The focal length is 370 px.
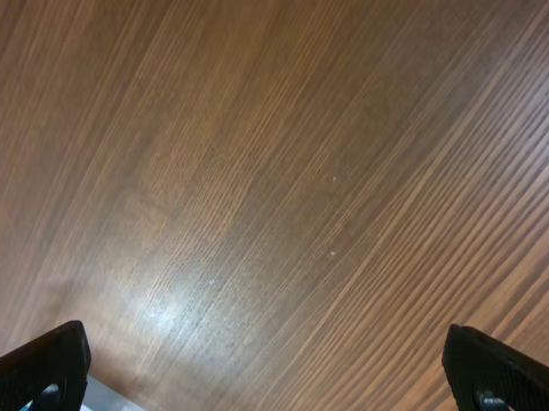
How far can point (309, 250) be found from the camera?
340 mm

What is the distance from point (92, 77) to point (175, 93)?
0.083 meters

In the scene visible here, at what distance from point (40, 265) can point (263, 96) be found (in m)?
0.294

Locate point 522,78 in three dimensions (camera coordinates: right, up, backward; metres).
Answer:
(0.192, 0.099, -0.285)

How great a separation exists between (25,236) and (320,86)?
33.6 centimetres

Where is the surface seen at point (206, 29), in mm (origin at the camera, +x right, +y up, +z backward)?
(-58, 151, -315)

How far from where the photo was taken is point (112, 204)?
0.362 m

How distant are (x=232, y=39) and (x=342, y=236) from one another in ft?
0.642

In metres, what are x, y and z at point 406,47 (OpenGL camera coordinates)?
(0.105, 0.126, -0.293)

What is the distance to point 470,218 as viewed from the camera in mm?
311

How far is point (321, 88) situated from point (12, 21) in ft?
0.968

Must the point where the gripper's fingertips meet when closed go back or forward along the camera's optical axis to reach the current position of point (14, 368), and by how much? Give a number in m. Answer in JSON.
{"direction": "back", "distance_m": 0.028}

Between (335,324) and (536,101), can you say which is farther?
(335,324)

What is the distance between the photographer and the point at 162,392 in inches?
15.67

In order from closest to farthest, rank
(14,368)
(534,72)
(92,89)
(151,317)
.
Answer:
(14,368) → (534,72) → (92,89) → (151,317)

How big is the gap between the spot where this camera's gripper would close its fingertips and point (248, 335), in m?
0.289

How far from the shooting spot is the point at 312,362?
362mm

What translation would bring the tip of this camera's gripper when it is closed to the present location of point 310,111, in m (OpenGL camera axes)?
(0.030, 0.115, -0.220)

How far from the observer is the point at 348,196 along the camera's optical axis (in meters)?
0.324

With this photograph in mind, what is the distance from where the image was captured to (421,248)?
32.3 cm

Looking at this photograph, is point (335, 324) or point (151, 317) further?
point (151, 317)

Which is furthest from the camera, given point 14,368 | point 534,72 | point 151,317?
point 151,317

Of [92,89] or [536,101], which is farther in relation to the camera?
[92,89]

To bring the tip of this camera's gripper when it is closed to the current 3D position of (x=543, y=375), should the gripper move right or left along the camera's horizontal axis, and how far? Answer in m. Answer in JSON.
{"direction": "right", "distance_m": 0.048}

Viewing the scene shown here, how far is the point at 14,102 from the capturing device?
358mm

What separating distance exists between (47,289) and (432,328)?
392 millimetres

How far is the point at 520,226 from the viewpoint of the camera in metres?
0.306
